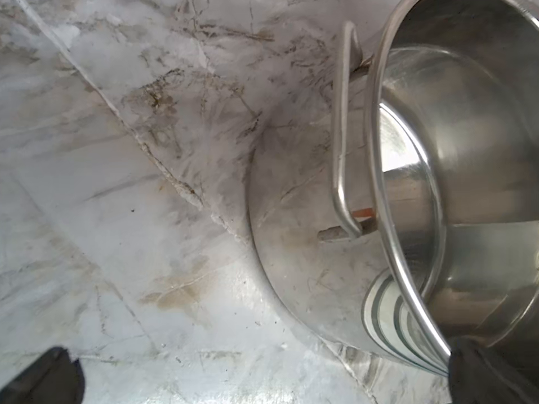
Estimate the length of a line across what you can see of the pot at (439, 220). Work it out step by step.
Actual span ≈ 24.8 cm
Opposite edges: (408, 362), (519, 2)
Span in the image = √((519 - 408)² + (362 - 2)²) = 377 px
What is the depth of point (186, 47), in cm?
33.1
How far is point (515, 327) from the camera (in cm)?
30.0
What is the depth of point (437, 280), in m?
0.391
